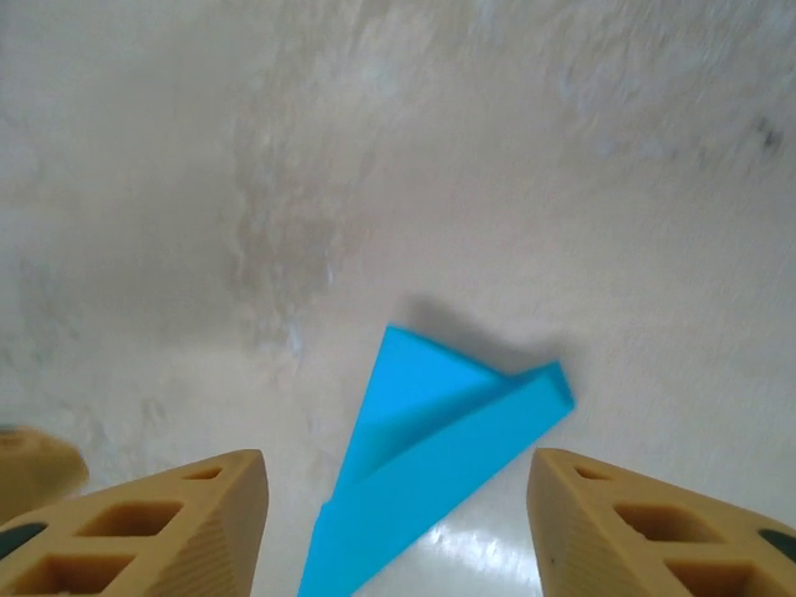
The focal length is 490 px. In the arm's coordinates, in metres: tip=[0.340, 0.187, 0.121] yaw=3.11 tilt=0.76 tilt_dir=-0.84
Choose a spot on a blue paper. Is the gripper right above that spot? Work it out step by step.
Blue paper: at (443, 422)
Going straight down, the gripper lands at: (553, 401)
Error right in the picture ~ -0.044 m
Error up in the picture ~ -0.011 m
Picture right, in the arm's axes = (cos(yaw), sin(yaw)) = (cos(3.11), sin(3.11)) = (-1.000, 0.032)
Picture up, in the arm's axes = (-sin(yaw), cos(yaw)) = (-0.032, -1.000)
Move = error right * picture right + error up * picture up = -0.044 * (-1.000, 0.032) + (-0.011) * (-0.032, -1.000) = (0.044, 0.010) m
Target = tip + move = (0.340, 0.187) + (0.044, 0.010) = (0.384, 0.197) m
Length of the move = sqrt(0.044**2 + 0.010**2) = 0.045 m
Lined up (within 0.02 m)? 0.045 >= 0.02, so no
